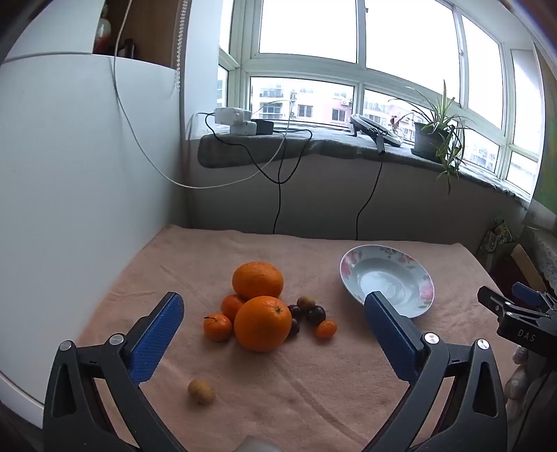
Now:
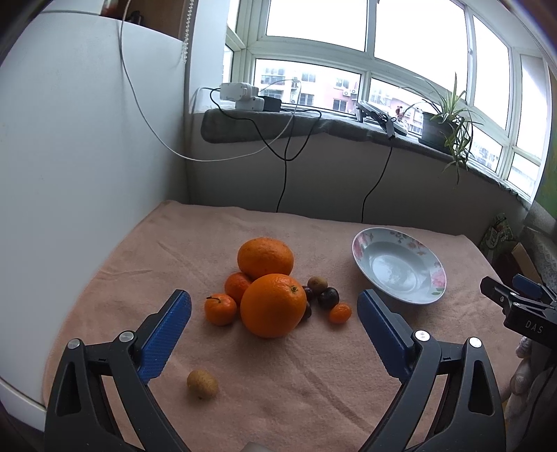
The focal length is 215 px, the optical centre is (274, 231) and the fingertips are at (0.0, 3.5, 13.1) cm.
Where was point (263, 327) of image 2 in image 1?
[253, 342]
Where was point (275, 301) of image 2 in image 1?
[262, 320]
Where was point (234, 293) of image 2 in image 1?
[229, 313]
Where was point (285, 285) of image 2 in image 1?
[270, 307]
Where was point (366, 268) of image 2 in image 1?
[353, 286]
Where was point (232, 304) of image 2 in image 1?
[227, 322]
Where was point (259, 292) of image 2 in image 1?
[249, 312]
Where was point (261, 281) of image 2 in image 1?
[251, 303]
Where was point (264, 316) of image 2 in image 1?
[254, 333]
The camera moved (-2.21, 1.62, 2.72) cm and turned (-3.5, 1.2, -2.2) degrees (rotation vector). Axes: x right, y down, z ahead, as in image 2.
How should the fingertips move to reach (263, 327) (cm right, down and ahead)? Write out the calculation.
Same point in image 1: (253, 342)
Lens distortion: too large to triangulate
Depth: about 19.4 cm
Right of the camera: about -1.1 cm
Down from the camera: about 9.3 cm
From the fingertips = (right, down, depth) - fingertips = (-1.1, 9.3, 19.4) - (0.0, 3.5, 13.1) = (-1.1, 5.8, 6.3) cm
Between the fingers? no
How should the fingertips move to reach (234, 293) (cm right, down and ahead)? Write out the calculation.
Same point in image 1: (229, 313)
Lens distortion: too large to triangulate
Depth: about 24.0 cm
Right of the camera: about -4.7 cm
Down from the camera: about 7.3 cm
From the fingertips = (right, down, depth) - fingertips = (-4.7, 7.3, 24.0) - (0.0, 3.5, 13.1) = (-4.7, 3.8, 10.9) cm
Between the fingers? no
